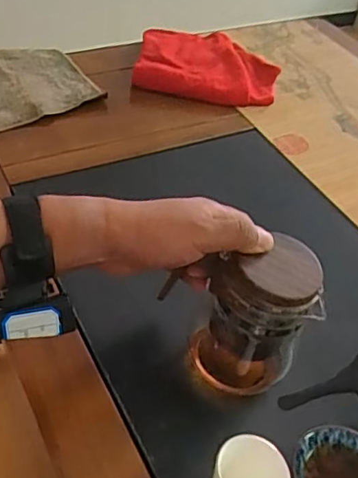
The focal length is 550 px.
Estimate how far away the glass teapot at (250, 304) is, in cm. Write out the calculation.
Edges: (273, 232), (272, 386)
True size ≈ 13.2 cm
Size in the image = sqrt((273 - 272)^2 + (386 - 232)^2) = 154 px
Depth = focal length * true size / size in the image = 550 * 13.2 / 154 = 47.1 cm
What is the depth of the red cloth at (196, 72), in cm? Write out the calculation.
Edges: (139, 51), (276, 80)
True size ≈ 22.0 cm
Size in the image = sqrt((276 - 139)^2 + (80 - 51)^2) = 140 px
Depth = focal length * true size / size in the image = 550 * 22.0 / 140 = 86.4 cm
